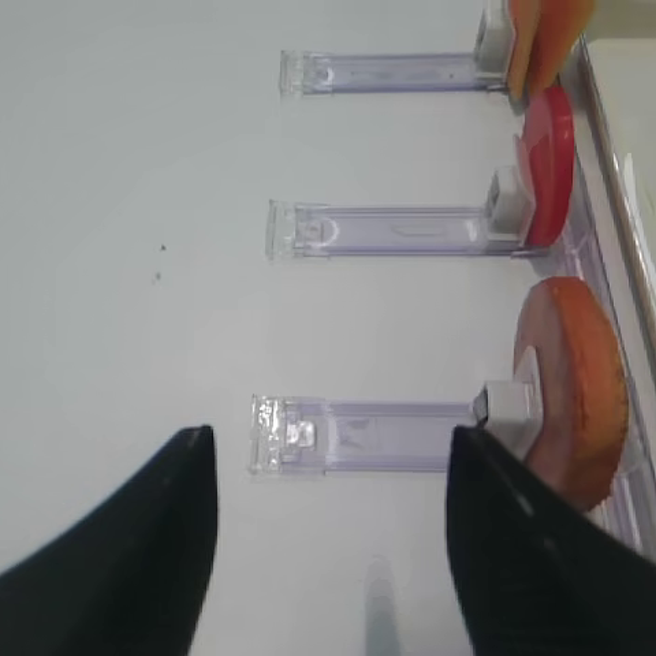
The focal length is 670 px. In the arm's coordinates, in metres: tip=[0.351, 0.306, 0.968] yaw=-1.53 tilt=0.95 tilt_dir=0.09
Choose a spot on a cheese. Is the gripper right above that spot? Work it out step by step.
Cheese: pixel (543, 33)
Going straight down, the gripper lands at: (359, 614)
Gap right in the image ≈ 0.118 m
Gap up in the image ≈ 0.302 m
Image right, in the arm's axes = (cos(yaw), sin(yaw)) = (cos(-1.53), sin(-1.53)) = (0.041, -0.999)
Image up, in the arm's axes = (-sin(yaw), cos(yaw)) = (0.999, 0.041)
Move = gap right * image right + gap up * image up = 0.118 * (0.041, -0.999) + 0.302 * (0.999, 0.041) = (0.307, -0.105) m
New position = tip + move = (0.351, 0.306) + (0.307, -0.105) = (0.658, 0.201) m
Distance to move = sqrt(0.307^2 + (-0.105)^2) = 0.324 m
Lined up (within 0.02 m)? 0.324 >= 0.02, so no
